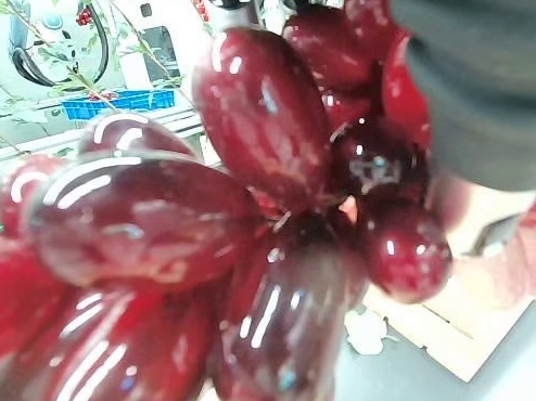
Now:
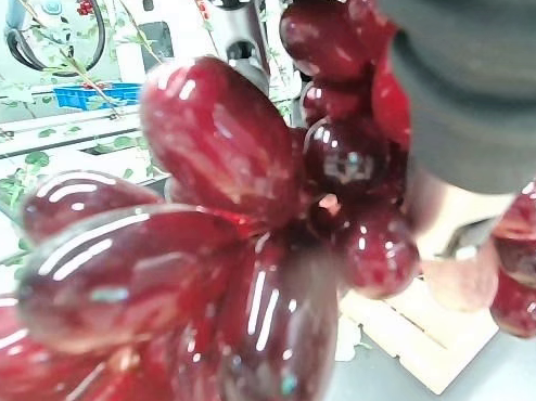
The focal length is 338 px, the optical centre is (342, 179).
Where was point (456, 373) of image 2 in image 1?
[483, 360]
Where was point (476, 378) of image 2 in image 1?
[503, 364]
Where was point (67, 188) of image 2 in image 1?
moved
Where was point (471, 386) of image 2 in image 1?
[498, 372]
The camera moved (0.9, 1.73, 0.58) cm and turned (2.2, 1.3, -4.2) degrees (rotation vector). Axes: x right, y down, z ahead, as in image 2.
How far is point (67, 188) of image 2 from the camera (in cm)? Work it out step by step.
Match in image 1: it moved, so can't triangulate
Estimated depth ≈ 6.9 cm
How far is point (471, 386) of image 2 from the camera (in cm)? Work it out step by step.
Match in image 1: (498, 372)
Lens distortion: small
Corrected for the turn = (498, 372) rotated by (-2.2, -1.3, 4.2) degrees = (477, 398)
Shift in y = 398 - 386 = 12 px
Pixels from centre = 398 - 179 = 219 px
Depth = (focal length · move down - pixels from centre · move ahead) / shift = (338 · 1.73 - 219 · 0.58) / 12 = (584.74 - 127.02) / 12 = 457.72 / 12 = 38.1 cm
